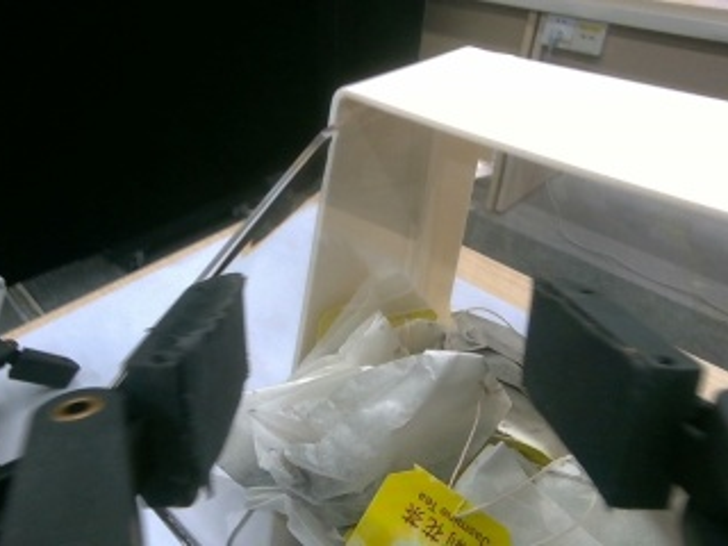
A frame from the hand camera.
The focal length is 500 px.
Give a pixel on a yellow tea-bag tag, and its distance along the optical axis in centimetres.
(x=426, y=515), 9 cm
Is the spot at (x=422, y=105) less than 20 cm from the camera? (yes/no)
yes
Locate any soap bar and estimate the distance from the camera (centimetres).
I can't see the soap bar here.
At which pixel can you see any tea bags, and how far away, in centimetres?
(x=371, y=428), 10 cm
